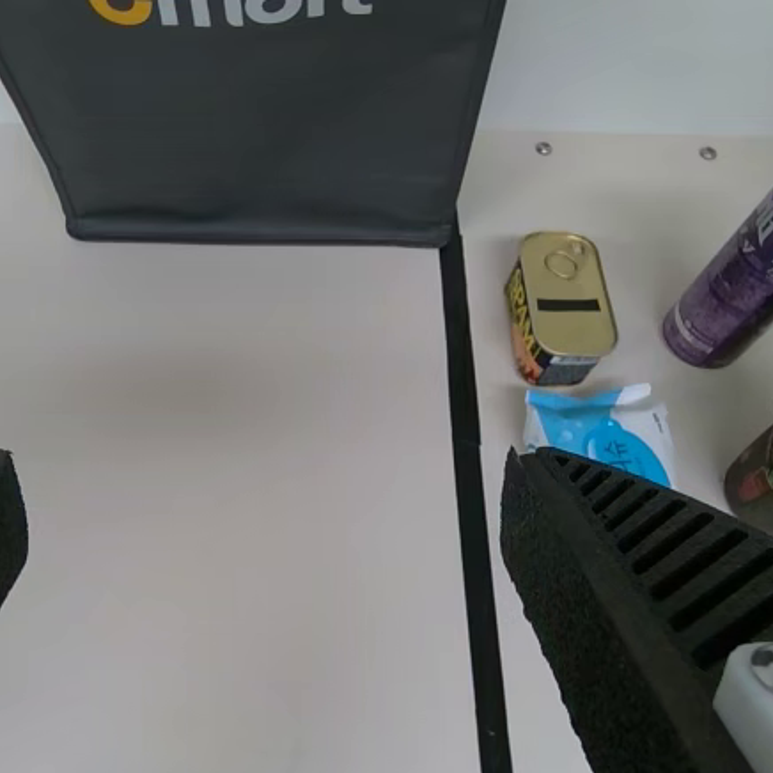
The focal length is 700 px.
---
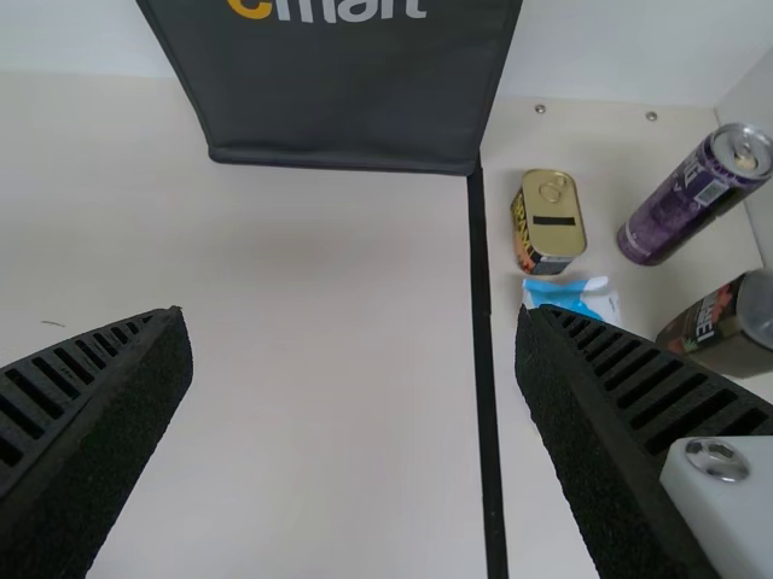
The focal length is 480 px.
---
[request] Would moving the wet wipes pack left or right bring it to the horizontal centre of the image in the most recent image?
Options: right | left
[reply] left
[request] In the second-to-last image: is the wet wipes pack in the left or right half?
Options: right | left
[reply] right
